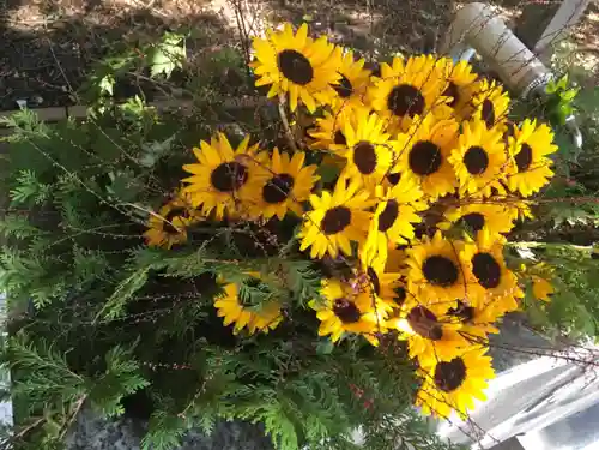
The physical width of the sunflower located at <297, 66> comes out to 4.4 inches.
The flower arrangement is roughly 17.1 inches across.
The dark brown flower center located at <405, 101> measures 1.8 inches across.
